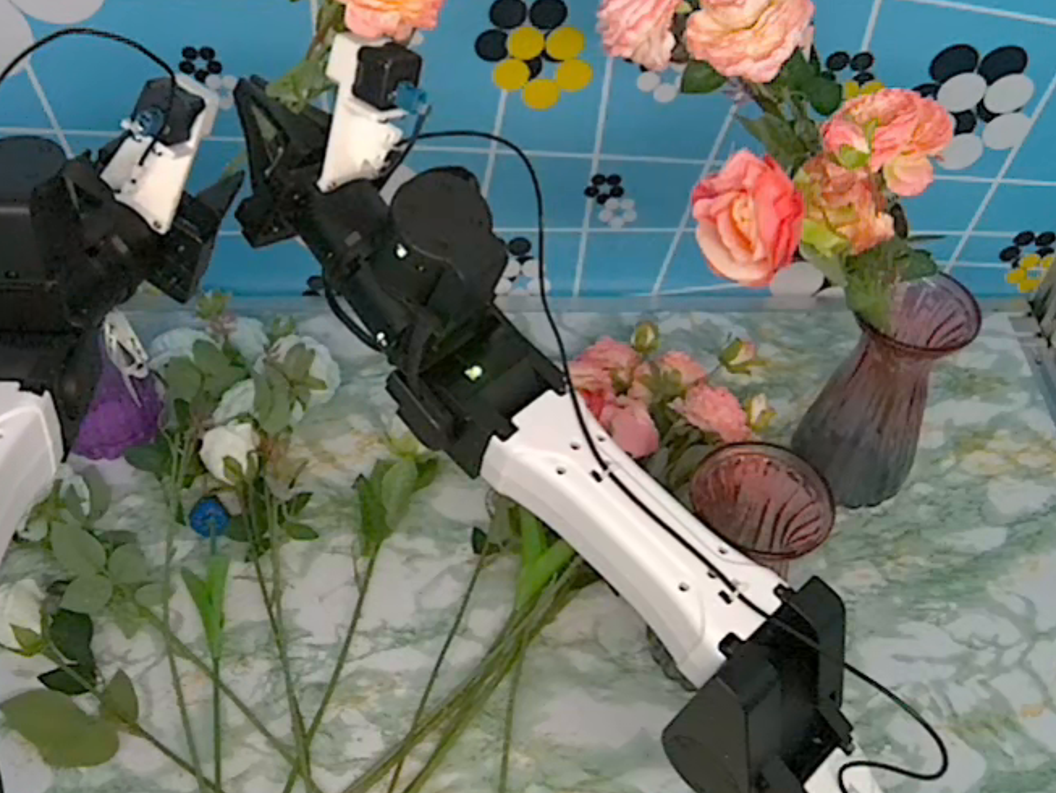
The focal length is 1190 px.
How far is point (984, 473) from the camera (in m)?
1.098
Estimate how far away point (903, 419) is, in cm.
99.5
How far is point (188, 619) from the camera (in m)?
1.000
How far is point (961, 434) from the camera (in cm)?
112.7
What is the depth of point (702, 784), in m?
0.687
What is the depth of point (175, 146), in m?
0.712
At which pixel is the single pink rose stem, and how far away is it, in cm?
(749, 216), 68.3 cm
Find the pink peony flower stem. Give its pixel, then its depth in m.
(734, 25), 0.749 m
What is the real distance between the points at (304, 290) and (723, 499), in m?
0.558
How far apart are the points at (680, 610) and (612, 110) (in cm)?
59.8
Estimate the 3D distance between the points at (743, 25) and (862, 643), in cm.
52.4
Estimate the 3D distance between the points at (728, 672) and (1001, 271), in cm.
80.8
